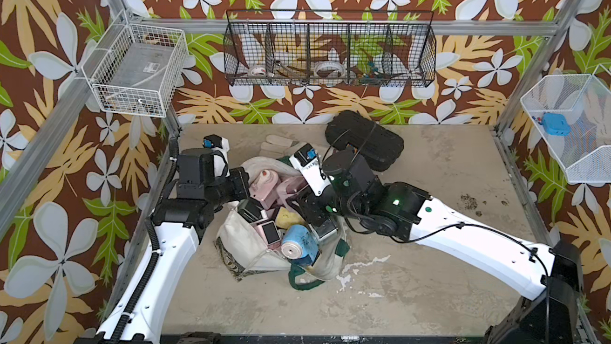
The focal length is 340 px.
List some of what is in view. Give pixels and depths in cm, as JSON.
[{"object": "blue object in basket", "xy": [555, 124], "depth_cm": 87.6}, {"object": "white tape roll in basket", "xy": [337, 68], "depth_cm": 99.6}, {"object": "black wire basket", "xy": [269, 47], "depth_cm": 98.5}]
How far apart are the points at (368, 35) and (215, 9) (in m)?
0.426
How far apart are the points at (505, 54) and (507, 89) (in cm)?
14.5
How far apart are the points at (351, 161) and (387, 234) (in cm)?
12.4
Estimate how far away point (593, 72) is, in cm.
84.0
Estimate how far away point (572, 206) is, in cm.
92.1
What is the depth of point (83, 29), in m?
0.794
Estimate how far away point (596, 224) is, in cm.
83.6
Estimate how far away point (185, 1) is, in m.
0.914
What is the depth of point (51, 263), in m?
0.695
